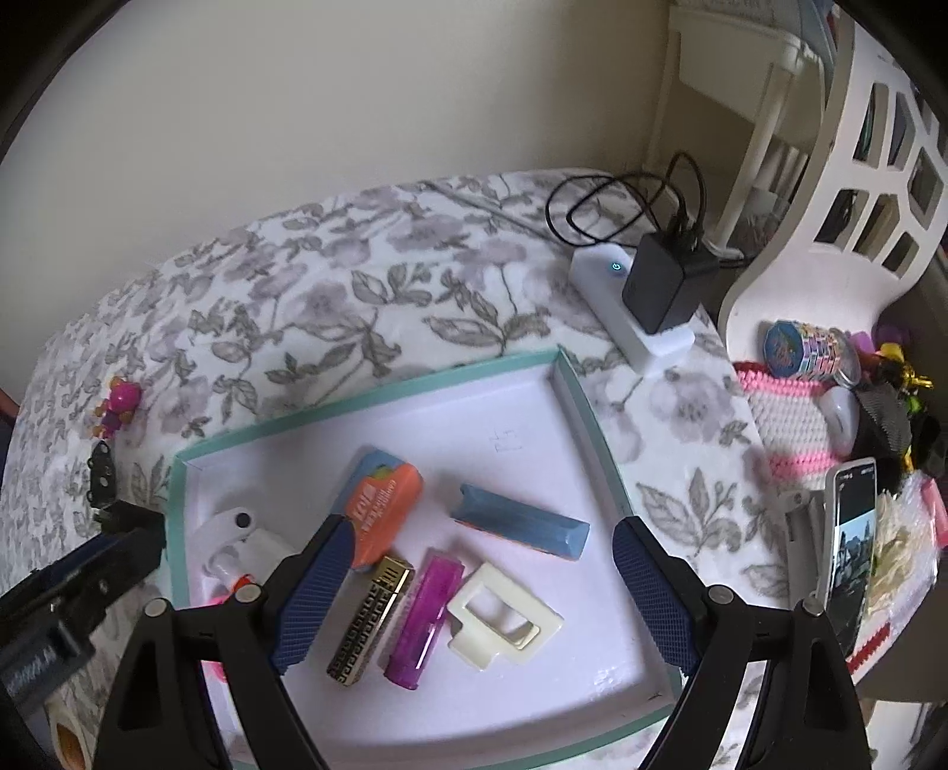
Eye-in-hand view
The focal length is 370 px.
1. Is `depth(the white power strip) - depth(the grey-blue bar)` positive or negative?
positive
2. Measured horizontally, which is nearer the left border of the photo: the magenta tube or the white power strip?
the magenta tube
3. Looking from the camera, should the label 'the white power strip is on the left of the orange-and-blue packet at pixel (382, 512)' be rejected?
yes
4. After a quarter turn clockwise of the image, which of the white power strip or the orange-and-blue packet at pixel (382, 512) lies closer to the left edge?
the orange-and-blue packet
